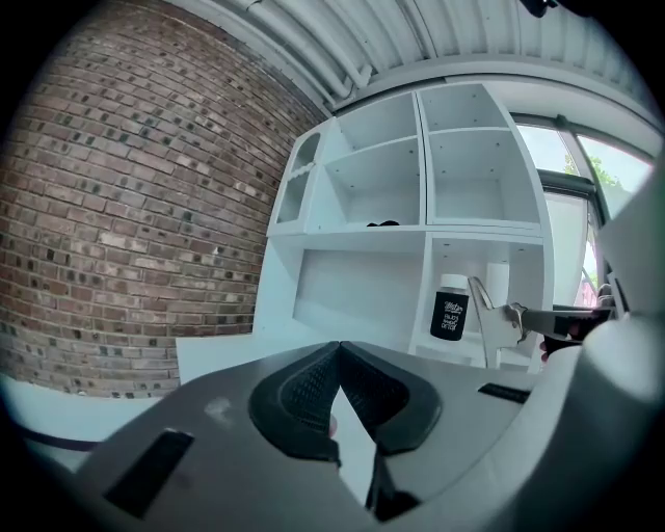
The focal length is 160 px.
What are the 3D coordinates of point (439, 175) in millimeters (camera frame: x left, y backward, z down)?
(-393, -487, -348)

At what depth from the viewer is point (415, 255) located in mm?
592

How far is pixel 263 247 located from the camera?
2.779 ft

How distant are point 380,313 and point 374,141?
2.830 feet

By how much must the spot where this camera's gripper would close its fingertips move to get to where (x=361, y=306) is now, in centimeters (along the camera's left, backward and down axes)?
(-10.8, -59.0, 13.0)

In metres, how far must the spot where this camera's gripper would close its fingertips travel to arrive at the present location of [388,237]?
0.378

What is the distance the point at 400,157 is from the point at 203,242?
2.901ft

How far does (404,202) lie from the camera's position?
61.3cm

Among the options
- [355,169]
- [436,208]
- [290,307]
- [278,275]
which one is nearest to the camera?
[436,208]

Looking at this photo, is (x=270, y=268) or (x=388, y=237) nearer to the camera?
(x=388, y=237)

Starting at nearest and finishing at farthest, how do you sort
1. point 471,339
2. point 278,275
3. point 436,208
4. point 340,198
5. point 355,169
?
point 471,339 < point 436,208 < point 355,169 < point 340,198 < point 278,275

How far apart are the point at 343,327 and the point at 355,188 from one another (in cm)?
68.7

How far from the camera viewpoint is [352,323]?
0.710m

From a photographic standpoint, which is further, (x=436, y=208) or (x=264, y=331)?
(x=264, y=331)

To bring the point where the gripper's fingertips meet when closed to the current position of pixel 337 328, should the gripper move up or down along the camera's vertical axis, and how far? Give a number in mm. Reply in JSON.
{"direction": "down", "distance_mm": 260}

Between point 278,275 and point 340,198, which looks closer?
point 340,198

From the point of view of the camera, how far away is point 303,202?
590 mm

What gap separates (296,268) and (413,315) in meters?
0.639

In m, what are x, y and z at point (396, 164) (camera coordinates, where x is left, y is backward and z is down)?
(-0.226, -0.506, -0.378)

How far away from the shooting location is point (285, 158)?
0.870 metres

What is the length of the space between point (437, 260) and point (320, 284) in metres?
0.579

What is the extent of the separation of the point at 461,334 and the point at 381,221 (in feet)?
1.706

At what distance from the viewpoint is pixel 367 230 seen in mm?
420

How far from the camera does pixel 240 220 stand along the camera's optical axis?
722 mm

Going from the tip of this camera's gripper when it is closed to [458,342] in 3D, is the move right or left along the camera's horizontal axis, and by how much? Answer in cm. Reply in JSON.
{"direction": "right", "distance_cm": 27.2}

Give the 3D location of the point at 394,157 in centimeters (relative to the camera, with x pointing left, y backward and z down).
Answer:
(-20.6, -47.1, -38.4)

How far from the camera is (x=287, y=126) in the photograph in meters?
0.828
